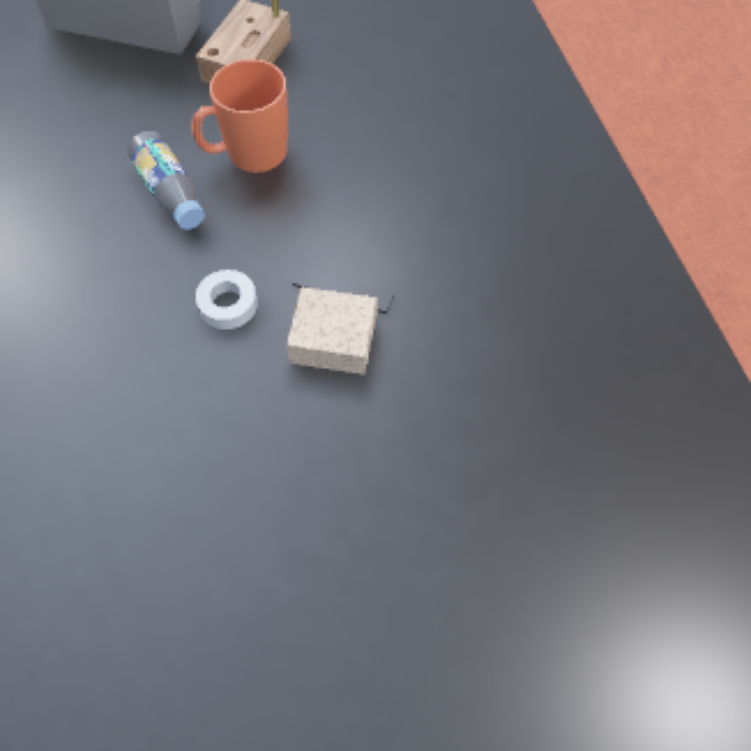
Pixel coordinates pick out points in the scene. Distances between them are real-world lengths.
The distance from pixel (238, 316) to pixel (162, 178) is 0.19 m.
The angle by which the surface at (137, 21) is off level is 90°.
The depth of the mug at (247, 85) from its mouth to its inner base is 0.10 m.
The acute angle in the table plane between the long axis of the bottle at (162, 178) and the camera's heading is 33°.
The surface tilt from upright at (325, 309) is 90°.
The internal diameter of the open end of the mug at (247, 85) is 0.08 m.
